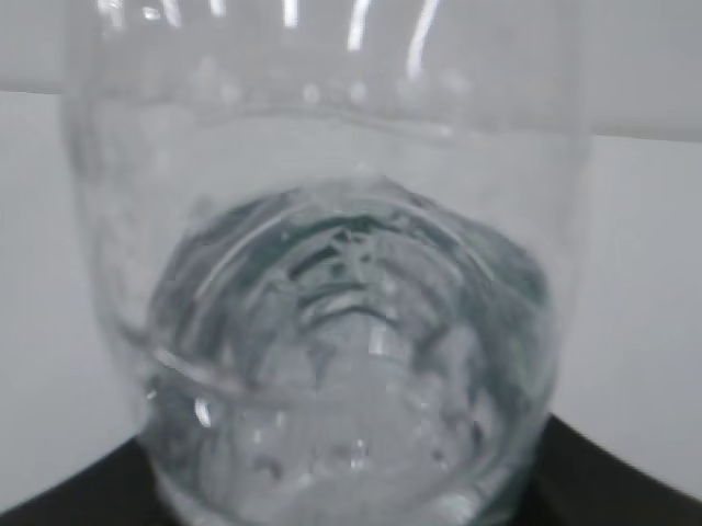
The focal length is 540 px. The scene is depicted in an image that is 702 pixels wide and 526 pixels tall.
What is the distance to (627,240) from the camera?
302 mm

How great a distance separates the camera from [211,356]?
196 mm

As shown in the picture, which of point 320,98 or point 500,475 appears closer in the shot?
point 500,475

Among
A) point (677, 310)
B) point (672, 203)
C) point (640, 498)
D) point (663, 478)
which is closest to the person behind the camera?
point (640, 498)

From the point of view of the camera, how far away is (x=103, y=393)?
0.752 ft

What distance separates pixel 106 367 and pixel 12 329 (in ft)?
0.194

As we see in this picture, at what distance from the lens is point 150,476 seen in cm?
6.9

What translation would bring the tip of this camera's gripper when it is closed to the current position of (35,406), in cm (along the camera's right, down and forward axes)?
(-13.0, 4.2, 10.3)

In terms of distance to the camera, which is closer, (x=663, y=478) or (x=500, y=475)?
(x=500, y=475)

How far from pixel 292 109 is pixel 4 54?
29.4 cm

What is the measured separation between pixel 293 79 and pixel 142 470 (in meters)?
0.331

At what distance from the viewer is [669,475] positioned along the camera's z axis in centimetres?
19.3

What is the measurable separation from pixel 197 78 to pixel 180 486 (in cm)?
34.6

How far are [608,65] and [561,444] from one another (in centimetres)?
36.3

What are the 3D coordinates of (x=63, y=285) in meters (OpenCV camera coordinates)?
(-0.152, 0.022, 0.284)

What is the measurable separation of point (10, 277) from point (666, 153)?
0.417 meters

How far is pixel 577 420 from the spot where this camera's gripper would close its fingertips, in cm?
13.5

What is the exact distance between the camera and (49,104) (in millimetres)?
465

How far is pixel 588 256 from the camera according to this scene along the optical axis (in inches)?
11.48

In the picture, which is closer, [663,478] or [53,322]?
[663,478]

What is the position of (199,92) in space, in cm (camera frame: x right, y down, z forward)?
(-10.6, -10.4, 37.3)

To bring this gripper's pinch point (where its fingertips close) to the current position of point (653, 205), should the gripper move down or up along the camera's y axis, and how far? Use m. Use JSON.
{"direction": "up", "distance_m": 0.048}

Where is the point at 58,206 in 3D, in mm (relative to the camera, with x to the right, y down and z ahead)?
(-186, -23, 343)

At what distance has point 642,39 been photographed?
0.357 m

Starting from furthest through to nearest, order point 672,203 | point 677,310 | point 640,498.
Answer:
point 672,203, point 677,310, point 640,498

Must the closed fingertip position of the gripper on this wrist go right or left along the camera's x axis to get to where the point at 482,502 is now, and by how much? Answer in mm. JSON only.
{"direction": "right", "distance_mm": 22}

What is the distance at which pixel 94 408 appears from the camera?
0.223m
